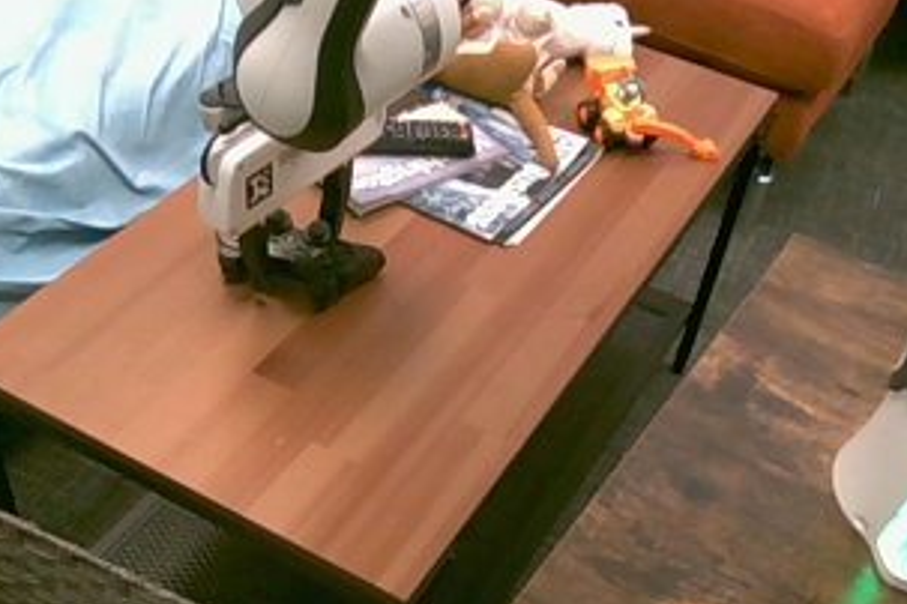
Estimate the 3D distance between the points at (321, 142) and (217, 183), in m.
0.155
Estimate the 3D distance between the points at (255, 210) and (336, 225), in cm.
13.7
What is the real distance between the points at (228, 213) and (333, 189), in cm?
14.9
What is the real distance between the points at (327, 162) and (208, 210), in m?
0.123
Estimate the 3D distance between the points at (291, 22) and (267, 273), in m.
0.307
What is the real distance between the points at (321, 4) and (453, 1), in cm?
13.8
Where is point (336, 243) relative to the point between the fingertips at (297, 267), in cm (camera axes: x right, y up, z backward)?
3.5, 2.4, -1.1
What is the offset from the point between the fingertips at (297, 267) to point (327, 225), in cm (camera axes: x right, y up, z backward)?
2.7, 3.9, -0.4
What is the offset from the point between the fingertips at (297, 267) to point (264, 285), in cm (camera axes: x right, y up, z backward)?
-2.6, -2.1, 3.6
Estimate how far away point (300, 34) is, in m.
0.741
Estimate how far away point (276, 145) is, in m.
0.927
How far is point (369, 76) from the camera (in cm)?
75.6
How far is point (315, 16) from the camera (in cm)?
73.1
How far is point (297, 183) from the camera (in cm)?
97.7
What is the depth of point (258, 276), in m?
1.035
